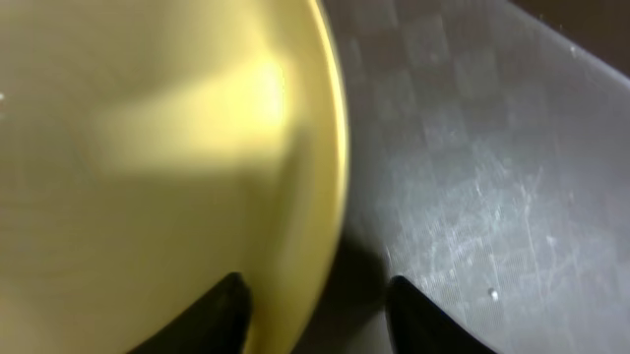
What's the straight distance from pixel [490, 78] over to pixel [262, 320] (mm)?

100 millimetres

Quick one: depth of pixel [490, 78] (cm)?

9.2 centimetres

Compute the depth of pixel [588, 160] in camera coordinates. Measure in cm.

9.5 centimetres

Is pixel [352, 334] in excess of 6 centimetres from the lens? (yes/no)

yes

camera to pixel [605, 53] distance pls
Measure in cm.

9.1 centimetres

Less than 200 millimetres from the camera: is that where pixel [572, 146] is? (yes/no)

yes

